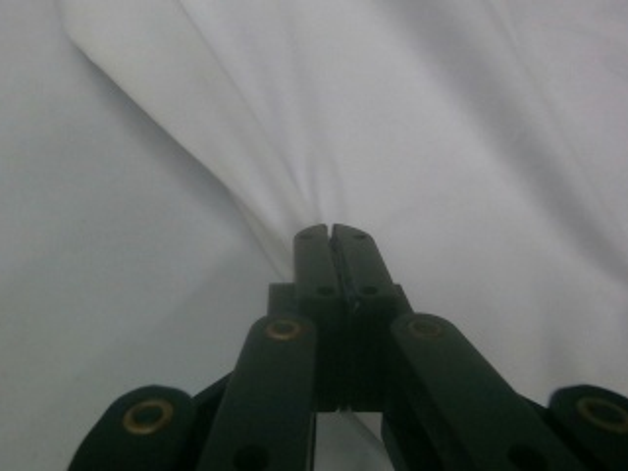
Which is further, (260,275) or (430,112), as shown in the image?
(430,112)

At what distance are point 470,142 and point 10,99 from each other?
0.138m

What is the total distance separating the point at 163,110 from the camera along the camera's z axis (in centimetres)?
12.0

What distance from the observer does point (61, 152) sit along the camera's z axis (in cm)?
11.9

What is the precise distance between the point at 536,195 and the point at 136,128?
0.114 meters

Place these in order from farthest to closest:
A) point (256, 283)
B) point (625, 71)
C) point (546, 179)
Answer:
point (625, 71) > point (546, 179) > point (256, 283)

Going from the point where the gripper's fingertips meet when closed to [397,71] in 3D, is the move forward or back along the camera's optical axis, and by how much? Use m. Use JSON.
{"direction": "forward", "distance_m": 0.021}

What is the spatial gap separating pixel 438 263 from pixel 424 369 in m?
0.046

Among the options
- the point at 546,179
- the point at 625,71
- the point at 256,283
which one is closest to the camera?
the point at 256,283

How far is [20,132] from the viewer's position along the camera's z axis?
12.0 cm

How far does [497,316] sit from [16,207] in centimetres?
12.8

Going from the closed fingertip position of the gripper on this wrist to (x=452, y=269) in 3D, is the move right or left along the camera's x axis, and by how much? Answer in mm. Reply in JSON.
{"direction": "right", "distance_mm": 29}

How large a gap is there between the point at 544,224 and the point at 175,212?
9.8cm

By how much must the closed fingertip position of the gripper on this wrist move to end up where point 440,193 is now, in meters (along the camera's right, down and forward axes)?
(0.030, -0.018, 0.001)

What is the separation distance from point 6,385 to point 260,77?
107mm

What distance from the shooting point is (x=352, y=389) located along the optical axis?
0.078 m

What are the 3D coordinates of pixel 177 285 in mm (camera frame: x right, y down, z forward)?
(-35, 13, 107)

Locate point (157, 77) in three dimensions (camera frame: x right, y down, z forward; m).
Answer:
(-0.047, -0.048, 0.125)

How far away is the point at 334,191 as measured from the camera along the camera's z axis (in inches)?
4.31

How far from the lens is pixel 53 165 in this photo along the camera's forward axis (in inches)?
4.63

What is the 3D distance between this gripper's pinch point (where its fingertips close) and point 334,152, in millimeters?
29

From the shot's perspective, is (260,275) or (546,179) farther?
(546,179)

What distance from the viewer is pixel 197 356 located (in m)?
0.104

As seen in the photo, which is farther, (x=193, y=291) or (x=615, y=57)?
(x=615, y=57)

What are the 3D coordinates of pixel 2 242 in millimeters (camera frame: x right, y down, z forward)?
(-83, 2, 108)

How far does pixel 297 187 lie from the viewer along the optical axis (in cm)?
10.7

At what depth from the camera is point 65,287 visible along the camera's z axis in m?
0.106
